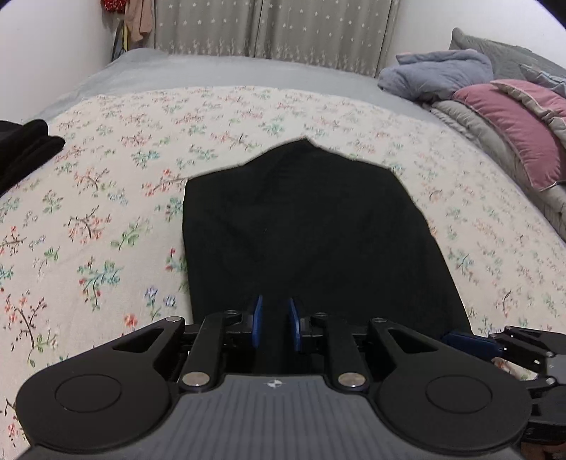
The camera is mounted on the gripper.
- Distance of the point at <137, 47> from the lens?
- 155.2 centimetres from the camera.
- Tell me the distance from the camera to the point at <61, 281>.
- About 16.1 centimetres from the camera.
- need distance the point at <161, 344> to the point at <61, 281>
- Estimated: 16.5 centimetres.
